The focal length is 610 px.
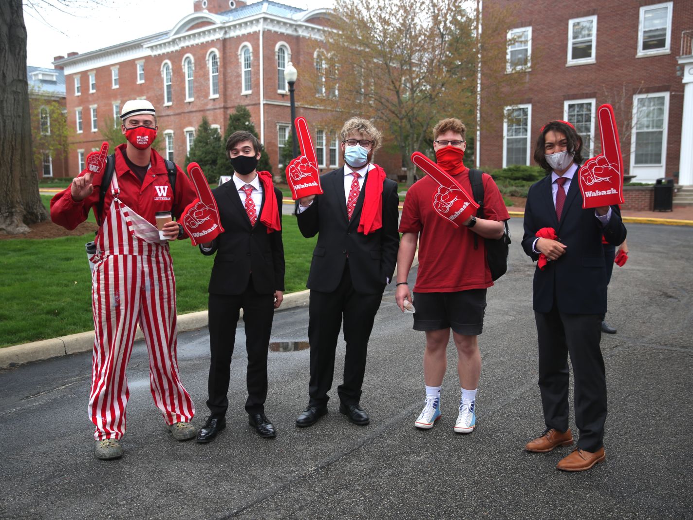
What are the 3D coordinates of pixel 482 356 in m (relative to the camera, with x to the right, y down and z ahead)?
(1.35, 0.96, 6.09)

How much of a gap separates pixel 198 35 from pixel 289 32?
693cm

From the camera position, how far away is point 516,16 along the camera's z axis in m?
29.6

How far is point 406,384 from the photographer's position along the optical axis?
5300 millimetres

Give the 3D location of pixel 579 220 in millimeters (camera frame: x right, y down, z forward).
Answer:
(1430, -245, 3785)

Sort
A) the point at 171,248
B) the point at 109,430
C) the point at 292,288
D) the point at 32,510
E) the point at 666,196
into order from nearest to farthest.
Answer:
the point at 32,510, the point at 109,430, the point at 292,288, the point at 171,248, the point at 666,196

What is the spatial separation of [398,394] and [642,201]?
20720mm

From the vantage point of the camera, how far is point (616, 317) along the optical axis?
768 cm

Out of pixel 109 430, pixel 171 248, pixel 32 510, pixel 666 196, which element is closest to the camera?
pixel 32 510

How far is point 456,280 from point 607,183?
1158 millimetres

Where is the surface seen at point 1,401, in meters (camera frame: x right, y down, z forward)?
(-2.81, 1.15, 4.93)

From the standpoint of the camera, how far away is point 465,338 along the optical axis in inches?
169

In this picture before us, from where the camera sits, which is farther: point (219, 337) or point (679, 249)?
point (679, 249)

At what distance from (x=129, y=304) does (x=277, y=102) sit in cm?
3578

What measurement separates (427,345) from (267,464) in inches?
56.5

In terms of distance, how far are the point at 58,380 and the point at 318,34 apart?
3707 cm

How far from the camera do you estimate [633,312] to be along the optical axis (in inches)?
315

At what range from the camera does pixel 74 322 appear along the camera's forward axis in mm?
6913

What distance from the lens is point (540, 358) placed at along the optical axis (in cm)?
411

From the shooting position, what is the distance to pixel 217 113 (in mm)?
40526

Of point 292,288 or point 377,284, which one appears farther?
point 292,288

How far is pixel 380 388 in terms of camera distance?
5.22 m

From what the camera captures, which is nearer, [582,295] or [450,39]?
[582,295]
